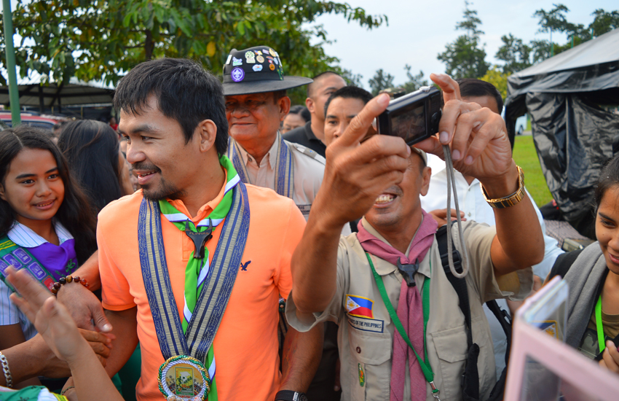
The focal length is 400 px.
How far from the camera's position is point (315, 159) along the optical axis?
3.43 metres

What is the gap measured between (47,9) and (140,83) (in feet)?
15.8

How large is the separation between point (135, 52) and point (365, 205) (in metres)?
7.75

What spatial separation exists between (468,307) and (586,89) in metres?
7.33

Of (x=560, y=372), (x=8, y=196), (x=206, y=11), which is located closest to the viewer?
(x=560, y=372)

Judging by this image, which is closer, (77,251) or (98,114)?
(77,251)

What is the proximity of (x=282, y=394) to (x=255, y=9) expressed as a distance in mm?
7744

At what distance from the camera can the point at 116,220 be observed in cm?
196

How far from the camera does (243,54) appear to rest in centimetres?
333

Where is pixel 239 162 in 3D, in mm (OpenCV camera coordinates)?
(-551, -297, 3176)

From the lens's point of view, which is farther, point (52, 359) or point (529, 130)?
point (529, 130)

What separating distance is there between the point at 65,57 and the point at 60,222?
3.41 metres

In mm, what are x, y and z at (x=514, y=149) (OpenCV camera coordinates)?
(13393, -3307, 26172)

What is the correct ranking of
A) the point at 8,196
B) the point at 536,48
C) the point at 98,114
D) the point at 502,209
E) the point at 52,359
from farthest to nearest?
the point at 536,48
the point at 98,114
the point at 8,196
the point at 52,359
the point at 502,209

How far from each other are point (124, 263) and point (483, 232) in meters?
1.76

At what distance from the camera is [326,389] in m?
2.63

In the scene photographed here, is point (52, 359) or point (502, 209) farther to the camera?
point (52, 359)

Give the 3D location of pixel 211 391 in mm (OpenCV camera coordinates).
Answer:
(-432, 843, 1768)

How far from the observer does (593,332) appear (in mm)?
2031

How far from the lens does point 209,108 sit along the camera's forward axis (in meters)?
2.06

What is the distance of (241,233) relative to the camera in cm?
191

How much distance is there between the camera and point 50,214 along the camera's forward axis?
244 cm

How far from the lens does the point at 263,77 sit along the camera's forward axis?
3250 mm
